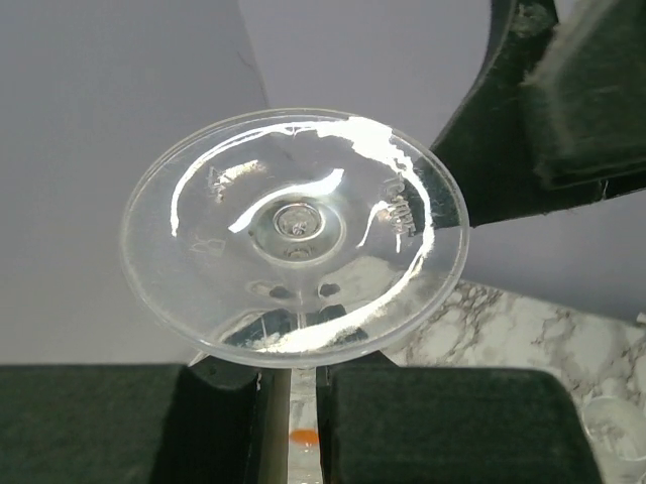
The point at (19, 81) is at a depth of 41.6 cm.
As for the point at (335, 84) and the point at (237, 372), the farther away is the point at (335, 84).
The actual distance between the point at (292, 448) and the point at (335, 84) is close to 64.4 cm.
Relative to the camera, the point at (239, 76) sits at a depth of 68.6 cm.
The straight-line distance between the point at (237, 372) and the point at (19, 81) is 50.2 cm.
Along the camera's viewing axis, the point at (292, 448) is 10.3 cm out.
Measured from the camera, the point at (45, 125) is 44.8 cm away.
